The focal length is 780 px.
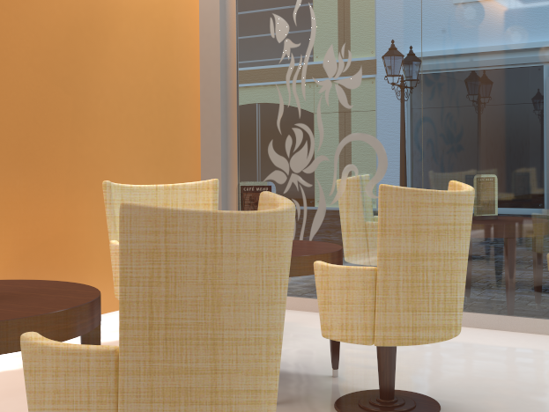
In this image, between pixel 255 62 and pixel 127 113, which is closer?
pixel 127 113

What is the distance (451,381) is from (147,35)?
329 centimetres

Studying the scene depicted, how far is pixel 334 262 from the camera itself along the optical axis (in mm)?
3772

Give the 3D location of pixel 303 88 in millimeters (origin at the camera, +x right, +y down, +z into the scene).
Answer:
(218, -880, 5809)

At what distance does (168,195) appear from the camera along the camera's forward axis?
4886 millimetres

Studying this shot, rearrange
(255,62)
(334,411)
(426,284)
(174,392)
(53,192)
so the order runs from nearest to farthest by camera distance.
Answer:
1. (174,392)
2. (426,284)
3. (334,411)
4. (53,192)
5. (255,62)

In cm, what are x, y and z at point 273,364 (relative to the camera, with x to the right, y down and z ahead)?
(0, 42, 208)

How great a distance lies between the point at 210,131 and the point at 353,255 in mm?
1530

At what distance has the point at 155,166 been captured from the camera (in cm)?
578

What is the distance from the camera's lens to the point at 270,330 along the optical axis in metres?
2.04

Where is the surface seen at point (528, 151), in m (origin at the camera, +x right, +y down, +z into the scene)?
(1.63, -0.35, 4.95)

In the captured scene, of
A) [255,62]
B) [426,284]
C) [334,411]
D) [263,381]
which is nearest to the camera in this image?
[263,381]

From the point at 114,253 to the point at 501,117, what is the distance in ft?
8.51

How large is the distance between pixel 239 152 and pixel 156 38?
42.7 inches

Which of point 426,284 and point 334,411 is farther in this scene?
point 334,411

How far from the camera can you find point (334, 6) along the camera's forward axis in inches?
222

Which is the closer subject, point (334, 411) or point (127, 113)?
point (334, 411)

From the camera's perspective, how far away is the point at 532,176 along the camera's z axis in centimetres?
495

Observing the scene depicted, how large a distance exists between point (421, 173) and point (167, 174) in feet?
6.23

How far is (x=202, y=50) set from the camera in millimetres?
6180

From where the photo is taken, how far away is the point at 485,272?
16.9ft

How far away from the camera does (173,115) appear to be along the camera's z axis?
19.5 ft

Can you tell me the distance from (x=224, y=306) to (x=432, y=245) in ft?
4.93
